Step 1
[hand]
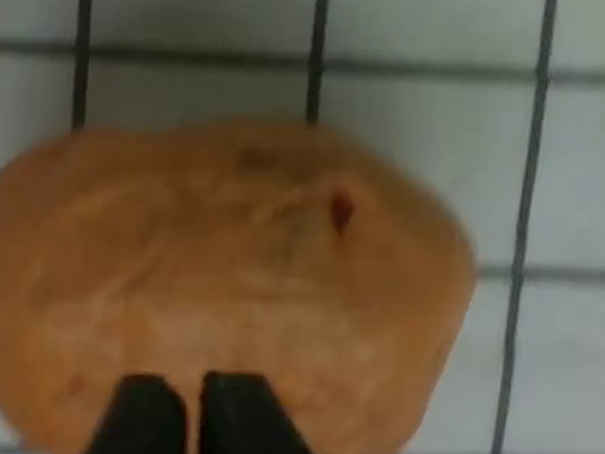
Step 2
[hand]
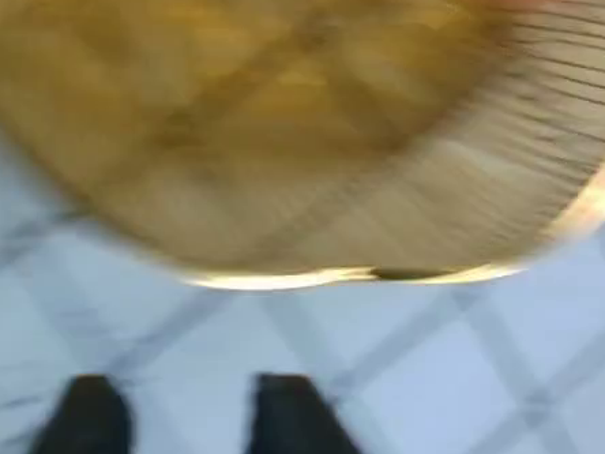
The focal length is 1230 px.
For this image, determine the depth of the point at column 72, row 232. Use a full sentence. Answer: The point at column 72, row 232 appears at a camera distance of 287mm.
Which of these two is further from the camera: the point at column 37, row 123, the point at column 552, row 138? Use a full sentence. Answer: When the point at column 37, row 123 and the point at column 552, row 138 are compared by camera distance, the farther is the point at column 552, row 138.
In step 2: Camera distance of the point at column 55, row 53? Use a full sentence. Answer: Looking through the camera, the point at column 55, row 53 is about 273mm away.
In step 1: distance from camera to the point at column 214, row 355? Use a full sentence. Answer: The point at column 214, row 355 lies at roughly 194mm from the camera.
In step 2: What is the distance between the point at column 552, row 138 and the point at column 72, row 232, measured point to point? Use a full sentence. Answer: A string stretched from the point at column 552, row 138 to the point at column 72, row 232 would measure 126mm.
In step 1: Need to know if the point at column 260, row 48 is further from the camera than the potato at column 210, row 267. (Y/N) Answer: Y.
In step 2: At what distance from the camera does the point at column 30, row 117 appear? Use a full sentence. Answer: The camera's distance to the point at column 30, row 117 comes out to 252mm.
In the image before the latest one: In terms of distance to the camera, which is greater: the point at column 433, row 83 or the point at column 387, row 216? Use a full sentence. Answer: Of the point at column 433, row 83 and the point at column 387, row 216, the one with the larger depth is the point at column 433, row 83.
